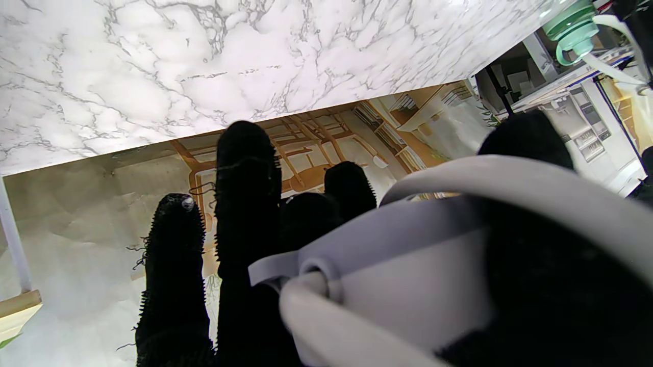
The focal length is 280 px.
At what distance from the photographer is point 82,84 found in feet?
0.827

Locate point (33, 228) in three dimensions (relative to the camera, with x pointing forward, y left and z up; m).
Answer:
(0.505, 0.527, -0.077)

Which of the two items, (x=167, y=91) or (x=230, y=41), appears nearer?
(x=230, y=41)

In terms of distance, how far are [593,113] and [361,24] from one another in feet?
11.976

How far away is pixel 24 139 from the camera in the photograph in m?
0.284

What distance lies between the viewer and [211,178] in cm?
66.6

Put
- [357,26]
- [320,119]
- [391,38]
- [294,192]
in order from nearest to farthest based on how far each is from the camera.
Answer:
[357,26], [391,38], [294,192], [320,119]

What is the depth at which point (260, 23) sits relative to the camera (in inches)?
10.81

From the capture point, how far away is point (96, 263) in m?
0.512

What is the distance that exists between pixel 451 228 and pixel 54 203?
2.363 feet

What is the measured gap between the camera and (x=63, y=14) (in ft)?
0.622

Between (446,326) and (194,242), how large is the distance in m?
0.094

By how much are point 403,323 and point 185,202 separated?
0.301 feet

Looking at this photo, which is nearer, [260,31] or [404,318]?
[404,318]

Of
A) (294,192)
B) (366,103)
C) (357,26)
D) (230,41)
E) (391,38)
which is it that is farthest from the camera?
(366,103)

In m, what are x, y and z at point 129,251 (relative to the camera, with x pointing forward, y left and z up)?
(0.538, 0.369, -0.125)

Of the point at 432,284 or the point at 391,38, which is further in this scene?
the point at 391,38

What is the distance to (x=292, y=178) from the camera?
29.10 inches

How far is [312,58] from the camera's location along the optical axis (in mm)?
371

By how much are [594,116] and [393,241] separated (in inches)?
153.06

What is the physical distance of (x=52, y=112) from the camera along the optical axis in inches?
10.54

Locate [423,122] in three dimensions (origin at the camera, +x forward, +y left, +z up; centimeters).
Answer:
(118.5, -44.1, 27.2)

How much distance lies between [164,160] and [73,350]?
1.278 ft
